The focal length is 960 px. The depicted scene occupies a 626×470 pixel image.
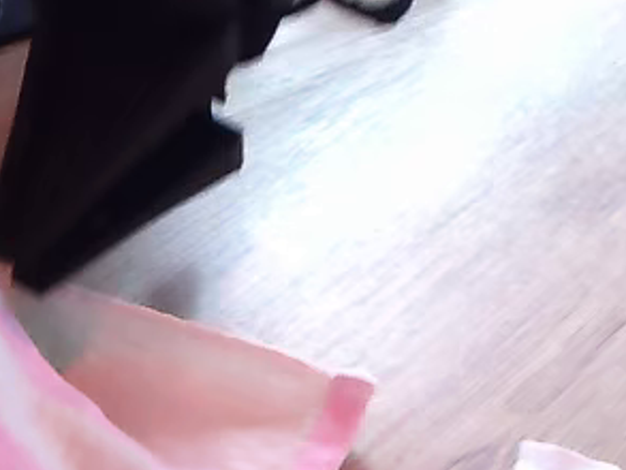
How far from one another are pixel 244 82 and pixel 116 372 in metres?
0.231

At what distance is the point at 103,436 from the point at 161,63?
9.9 centimetres

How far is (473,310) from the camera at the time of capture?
0.340 m

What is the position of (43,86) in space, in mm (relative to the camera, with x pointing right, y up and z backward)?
(-70, 38, -254)

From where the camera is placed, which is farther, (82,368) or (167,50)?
(82,368)

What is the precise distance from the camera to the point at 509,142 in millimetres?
445

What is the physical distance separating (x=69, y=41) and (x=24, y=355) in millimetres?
84

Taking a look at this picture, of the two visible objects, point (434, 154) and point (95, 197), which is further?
point (434, 154)

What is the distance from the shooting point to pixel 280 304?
0.339m

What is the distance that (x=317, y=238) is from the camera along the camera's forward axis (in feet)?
1.230

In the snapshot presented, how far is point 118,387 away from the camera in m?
0.290

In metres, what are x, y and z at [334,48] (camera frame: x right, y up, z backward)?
(0.011, 0.099, -0.528)

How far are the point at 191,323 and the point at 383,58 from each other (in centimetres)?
25.7

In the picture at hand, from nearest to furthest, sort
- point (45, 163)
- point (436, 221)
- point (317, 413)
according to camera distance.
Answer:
1. point (45, 163)
2. point (317, 413)
3. point (436, 221)

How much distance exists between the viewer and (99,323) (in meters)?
0.304

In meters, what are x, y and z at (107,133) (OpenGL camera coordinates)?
(-0.053, 0.026, -0.253)

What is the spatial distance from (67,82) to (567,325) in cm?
18.5

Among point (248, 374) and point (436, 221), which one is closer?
point (248, 374)

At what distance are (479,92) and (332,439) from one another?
256 mm

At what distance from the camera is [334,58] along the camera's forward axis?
0.517 m

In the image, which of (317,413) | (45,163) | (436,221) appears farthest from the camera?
(436,221)

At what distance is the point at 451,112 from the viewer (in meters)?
0.468

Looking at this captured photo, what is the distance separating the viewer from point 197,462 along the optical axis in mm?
270
